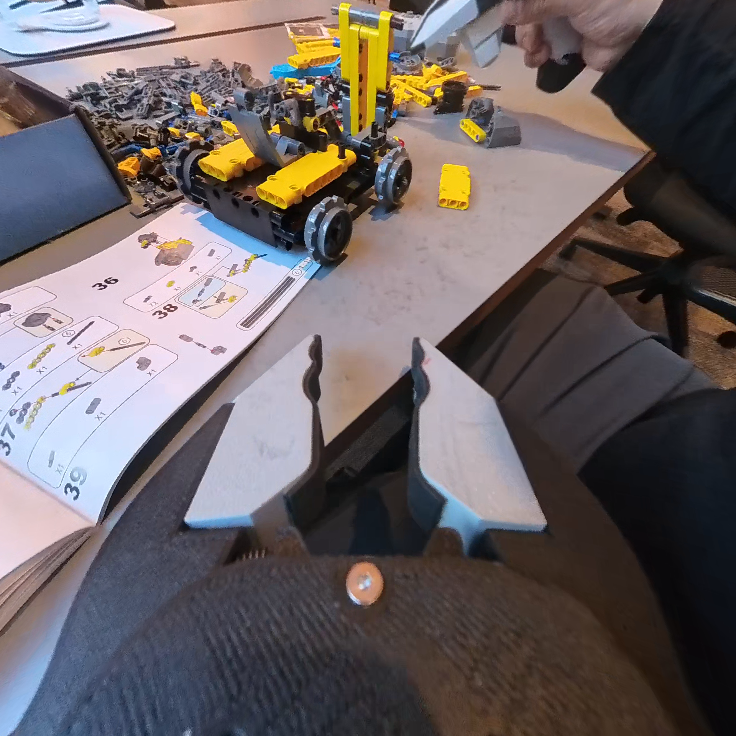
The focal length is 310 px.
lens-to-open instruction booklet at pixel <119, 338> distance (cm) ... 16
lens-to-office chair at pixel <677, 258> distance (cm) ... 90
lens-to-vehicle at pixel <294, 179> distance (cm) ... 19
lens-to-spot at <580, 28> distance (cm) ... 26
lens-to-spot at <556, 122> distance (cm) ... 35
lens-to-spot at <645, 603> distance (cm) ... 5
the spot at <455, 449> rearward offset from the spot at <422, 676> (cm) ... 4
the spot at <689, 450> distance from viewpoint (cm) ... 16
